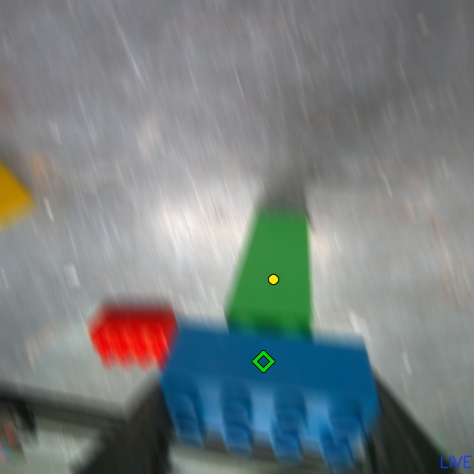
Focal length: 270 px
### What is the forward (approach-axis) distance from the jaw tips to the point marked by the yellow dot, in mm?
Around 29 mm

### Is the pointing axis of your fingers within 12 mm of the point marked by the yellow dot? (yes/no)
No

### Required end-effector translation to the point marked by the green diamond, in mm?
Left 1 mm, up 19 mm, back 5 mm

